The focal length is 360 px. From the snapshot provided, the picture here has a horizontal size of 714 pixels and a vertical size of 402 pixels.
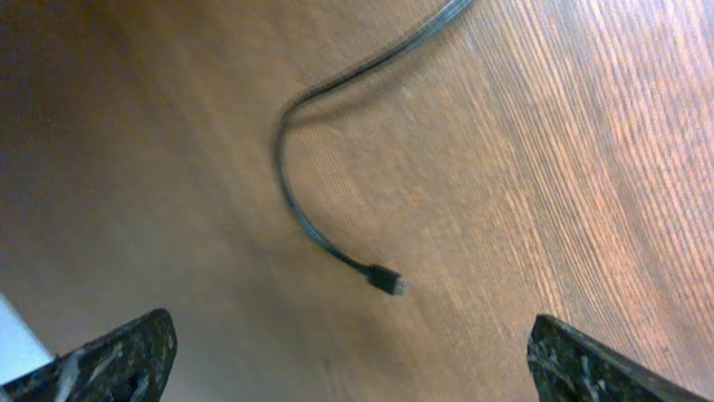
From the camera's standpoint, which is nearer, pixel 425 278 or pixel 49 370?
pixel 49 370

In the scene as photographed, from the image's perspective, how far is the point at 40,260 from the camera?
1.320ft

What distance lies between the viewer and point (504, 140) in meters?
0.205

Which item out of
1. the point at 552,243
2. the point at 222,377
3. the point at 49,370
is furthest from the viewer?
the point at 222,377

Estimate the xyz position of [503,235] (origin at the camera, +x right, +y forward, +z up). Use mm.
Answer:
(94, 226, -22)

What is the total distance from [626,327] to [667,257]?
5.3cm

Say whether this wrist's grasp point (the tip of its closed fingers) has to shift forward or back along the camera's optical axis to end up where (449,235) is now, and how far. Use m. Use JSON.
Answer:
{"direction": "forward", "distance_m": 0.143}

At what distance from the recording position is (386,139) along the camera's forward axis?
226 mm

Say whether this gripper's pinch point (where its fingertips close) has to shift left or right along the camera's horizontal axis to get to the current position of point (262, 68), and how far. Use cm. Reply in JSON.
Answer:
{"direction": "left", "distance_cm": 5.9}

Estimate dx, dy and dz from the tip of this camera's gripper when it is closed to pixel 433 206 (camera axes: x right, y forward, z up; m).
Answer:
(0.051, 0.139, 0.031)

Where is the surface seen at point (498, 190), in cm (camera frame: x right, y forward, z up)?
(8.7, 21.7, 0.6)

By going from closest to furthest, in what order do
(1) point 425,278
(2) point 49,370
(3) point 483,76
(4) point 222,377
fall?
(2) point 49,370, (3) point 483,76, (1) point 425,278, (4) point 222,377

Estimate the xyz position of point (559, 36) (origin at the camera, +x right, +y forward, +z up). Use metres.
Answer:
(0.103, 0.179, 0.082)

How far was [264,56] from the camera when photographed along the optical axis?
0.231 m

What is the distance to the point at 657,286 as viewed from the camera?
0.686ft

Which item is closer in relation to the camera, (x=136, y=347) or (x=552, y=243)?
(x=136, y=347)

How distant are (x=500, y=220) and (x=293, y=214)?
143 millimetres

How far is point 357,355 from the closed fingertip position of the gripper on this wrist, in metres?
0.230

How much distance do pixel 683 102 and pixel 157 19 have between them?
1.021 ft

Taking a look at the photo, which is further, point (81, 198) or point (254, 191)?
point (81, 198)

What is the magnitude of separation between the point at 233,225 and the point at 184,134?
0.079 meters

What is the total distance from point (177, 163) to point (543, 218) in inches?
10.47

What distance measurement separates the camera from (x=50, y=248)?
1.271 feet

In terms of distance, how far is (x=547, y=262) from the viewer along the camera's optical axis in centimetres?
22.4

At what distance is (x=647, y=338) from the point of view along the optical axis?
0.728 ft

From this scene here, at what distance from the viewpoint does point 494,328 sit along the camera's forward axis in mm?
253
